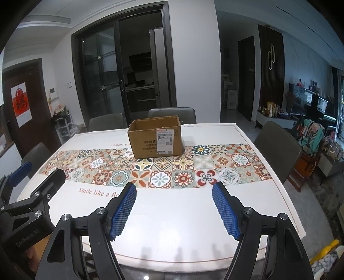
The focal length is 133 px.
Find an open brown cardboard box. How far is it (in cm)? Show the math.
Location: (156, 138)
Endpoints: (129, 140), (181, 135)
Span in the image = √((181 - 129)² + (140 - 135)²) = 52 px
Real span ≈ 23.1 cm
Distance from the camera = focal length × real span / span in the image = 133 × 23.1 / 52 = 59.1 cm
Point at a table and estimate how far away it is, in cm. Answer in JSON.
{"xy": [172, 215], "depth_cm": 36.7}
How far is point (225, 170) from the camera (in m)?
0.513
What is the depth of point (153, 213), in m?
0.376
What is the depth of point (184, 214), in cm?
36.7
